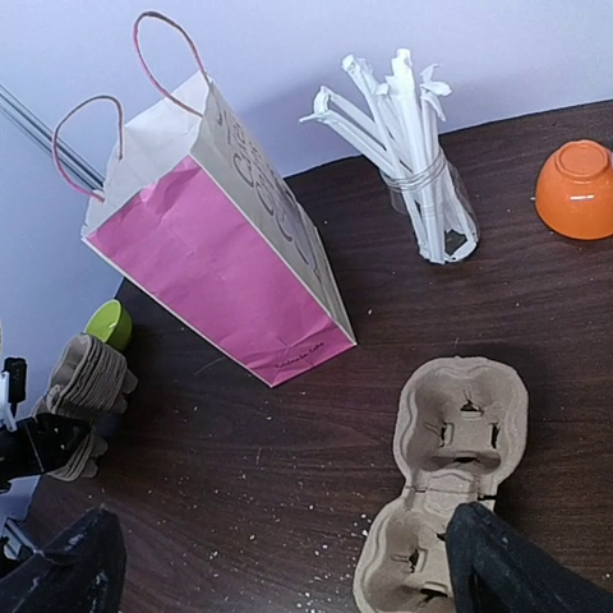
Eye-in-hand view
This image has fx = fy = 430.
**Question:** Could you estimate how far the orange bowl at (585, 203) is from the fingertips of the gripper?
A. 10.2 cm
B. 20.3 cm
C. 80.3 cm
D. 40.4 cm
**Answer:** D. 40.4 cm

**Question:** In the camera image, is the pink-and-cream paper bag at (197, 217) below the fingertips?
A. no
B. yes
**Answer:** A. no

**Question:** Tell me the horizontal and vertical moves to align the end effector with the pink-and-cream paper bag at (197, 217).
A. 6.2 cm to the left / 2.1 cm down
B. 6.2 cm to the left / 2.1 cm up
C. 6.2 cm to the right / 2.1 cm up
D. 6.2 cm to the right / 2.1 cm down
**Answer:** B. 6.2 cm to the left / 2.1 cm up

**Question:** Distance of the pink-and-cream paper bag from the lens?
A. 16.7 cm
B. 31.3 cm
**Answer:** B. 31.3 cm

